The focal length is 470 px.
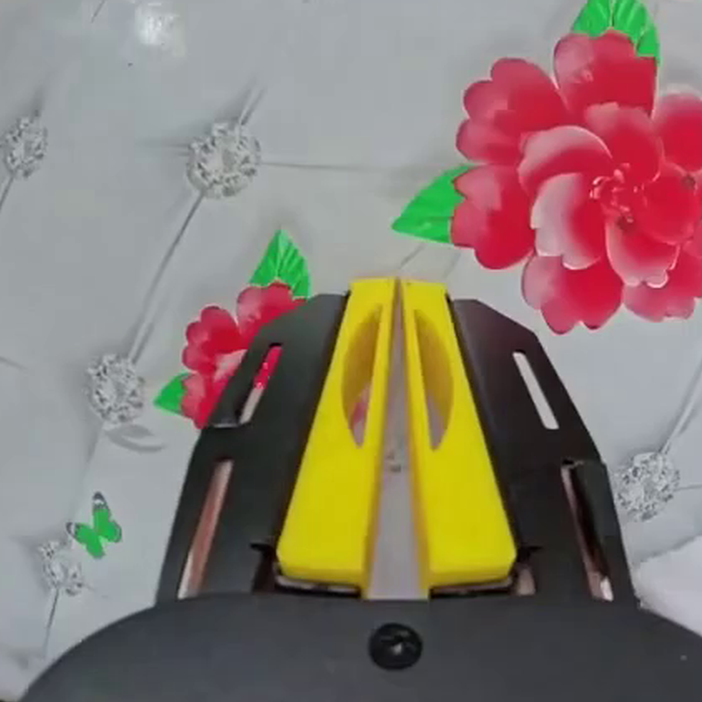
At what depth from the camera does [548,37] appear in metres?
0.156

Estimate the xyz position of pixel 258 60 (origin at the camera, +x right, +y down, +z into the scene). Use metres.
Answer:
(-0.043, -0.123, 0.175)

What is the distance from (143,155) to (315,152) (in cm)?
8.1

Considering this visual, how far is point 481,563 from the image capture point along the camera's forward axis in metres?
0.064

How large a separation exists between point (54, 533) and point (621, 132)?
0.343 meters

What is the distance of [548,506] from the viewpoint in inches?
2.74

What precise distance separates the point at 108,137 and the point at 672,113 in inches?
10.14

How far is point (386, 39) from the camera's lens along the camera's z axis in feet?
0.545

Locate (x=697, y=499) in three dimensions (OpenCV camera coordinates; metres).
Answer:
(0.152, 0.073, 0.169)

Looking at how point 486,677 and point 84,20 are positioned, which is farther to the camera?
point 84,20

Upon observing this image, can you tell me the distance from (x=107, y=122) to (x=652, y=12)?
0.261 m

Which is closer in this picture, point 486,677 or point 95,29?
point 486,677

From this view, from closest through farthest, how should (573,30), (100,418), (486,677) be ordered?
1. (486,677)
2. (573,30)
3. (100,418)

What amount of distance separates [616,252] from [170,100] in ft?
0.670

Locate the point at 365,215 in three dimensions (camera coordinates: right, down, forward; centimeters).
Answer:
(0.5, -5.3, 17.9)

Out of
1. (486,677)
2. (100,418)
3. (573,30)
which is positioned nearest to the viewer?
(486,677)

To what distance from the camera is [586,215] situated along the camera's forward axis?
0.166 meters

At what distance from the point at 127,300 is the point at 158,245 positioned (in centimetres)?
2.9

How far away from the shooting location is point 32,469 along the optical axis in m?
0.222

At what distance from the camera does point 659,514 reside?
6.80 inches

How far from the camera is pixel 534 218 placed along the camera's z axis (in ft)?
0.555

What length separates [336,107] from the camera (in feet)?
0.571

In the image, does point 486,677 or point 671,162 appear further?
point 671,162
